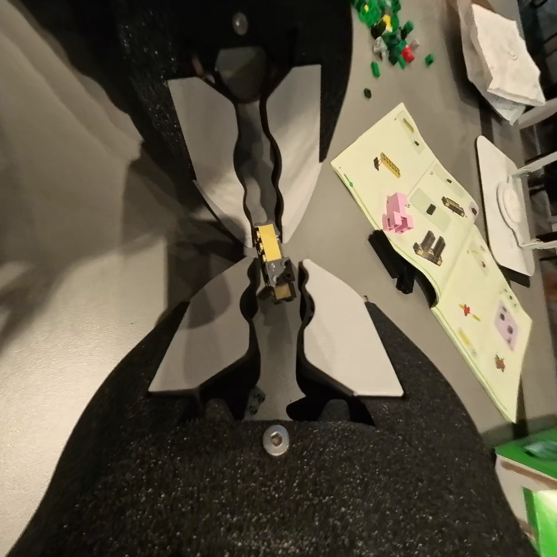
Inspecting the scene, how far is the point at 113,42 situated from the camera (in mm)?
144

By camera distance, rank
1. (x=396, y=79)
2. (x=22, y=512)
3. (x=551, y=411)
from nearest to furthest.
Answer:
(x=22, y=512) → (x=396, y=79) → (x=551, y=411)

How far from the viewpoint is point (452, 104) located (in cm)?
36.9

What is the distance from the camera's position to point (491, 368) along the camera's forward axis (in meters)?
0.296

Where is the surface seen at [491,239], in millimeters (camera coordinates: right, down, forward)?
(324, -60, 354)

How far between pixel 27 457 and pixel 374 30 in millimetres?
474

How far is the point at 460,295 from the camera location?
289 millimetres

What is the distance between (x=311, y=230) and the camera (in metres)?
0.196

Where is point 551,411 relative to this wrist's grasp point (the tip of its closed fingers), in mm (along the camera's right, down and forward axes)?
(432, 221, 227)

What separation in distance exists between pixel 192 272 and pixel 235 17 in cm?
11.7

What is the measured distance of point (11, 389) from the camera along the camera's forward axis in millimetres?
102

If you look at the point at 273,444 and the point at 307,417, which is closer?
the point at 273,444

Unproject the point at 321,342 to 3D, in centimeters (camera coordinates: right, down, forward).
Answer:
(1.4, 2.1, 7.7)

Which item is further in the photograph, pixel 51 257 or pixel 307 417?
pixel 307 417

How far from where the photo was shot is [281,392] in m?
0.161

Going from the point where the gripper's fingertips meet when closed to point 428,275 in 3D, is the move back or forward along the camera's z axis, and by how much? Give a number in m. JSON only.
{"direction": "forward", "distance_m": 0.092}

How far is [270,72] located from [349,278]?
0.153m

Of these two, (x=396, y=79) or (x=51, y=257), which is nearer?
(x=51, y=257)

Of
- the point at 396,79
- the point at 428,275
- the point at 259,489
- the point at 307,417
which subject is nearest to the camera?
the point at 259,489

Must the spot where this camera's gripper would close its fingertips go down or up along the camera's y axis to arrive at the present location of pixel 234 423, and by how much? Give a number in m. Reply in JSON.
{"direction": "down", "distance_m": 0.042}

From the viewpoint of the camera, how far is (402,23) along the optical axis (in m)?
0.329

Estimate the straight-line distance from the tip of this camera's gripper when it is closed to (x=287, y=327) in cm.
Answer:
5.4

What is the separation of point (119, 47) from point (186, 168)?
10.6 centimetres

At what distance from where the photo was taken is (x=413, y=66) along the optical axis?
0.325 metres

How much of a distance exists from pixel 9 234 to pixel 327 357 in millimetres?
153

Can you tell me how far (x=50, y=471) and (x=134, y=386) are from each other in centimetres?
9.3

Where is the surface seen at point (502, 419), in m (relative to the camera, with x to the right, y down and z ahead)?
(0.281, 0.178, 0.294)
